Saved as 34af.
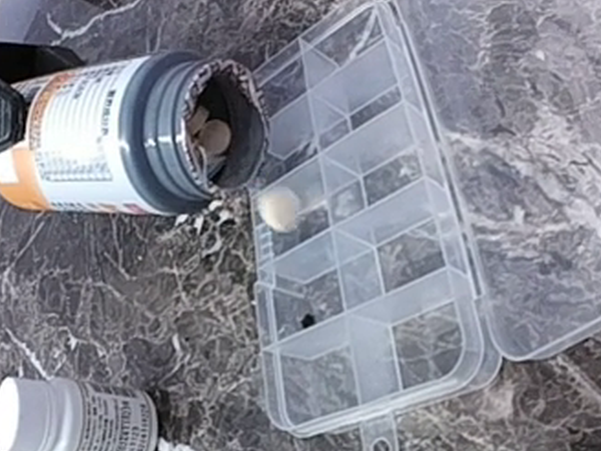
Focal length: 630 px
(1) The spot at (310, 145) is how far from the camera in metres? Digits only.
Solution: 0.216
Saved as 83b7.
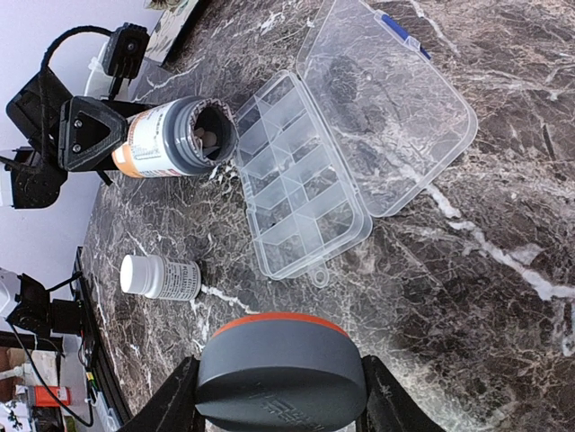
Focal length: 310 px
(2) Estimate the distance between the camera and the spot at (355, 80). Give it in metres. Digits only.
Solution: 0.174
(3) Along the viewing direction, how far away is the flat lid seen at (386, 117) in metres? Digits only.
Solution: 0.154
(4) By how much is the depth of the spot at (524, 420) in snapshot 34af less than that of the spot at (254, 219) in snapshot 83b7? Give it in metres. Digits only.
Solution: 0.074
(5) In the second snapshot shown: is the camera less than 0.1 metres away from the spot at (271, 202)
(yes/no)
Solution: No
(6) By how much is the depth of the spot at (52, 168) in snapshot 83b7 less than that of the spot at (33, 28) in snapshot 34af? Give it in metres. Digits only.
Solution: 0.274
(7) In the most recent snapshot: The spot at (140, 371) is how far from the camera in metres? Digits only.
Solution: 0.288
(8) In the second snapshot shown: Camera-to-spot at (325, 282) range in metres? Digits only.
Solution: 0.160
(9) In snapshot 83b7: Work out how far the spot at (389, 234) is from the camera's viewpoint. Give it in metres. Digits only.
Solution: 0.141
